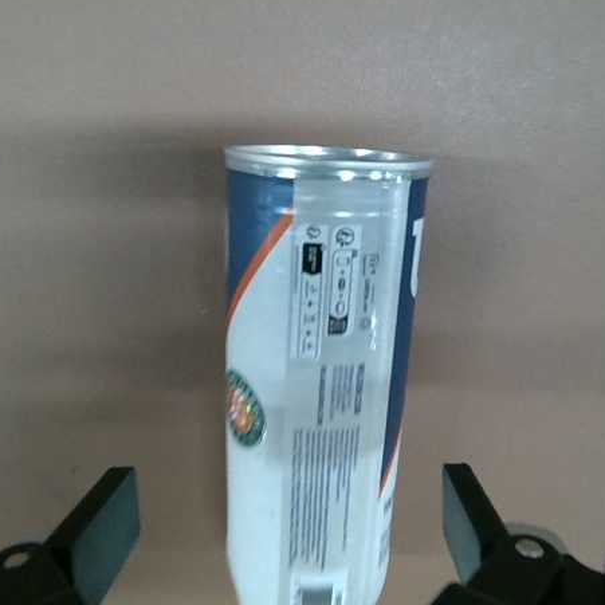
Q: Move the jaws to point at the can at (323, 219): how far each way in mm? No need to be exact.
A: Slide 10 mm to the right and 80 mm up.
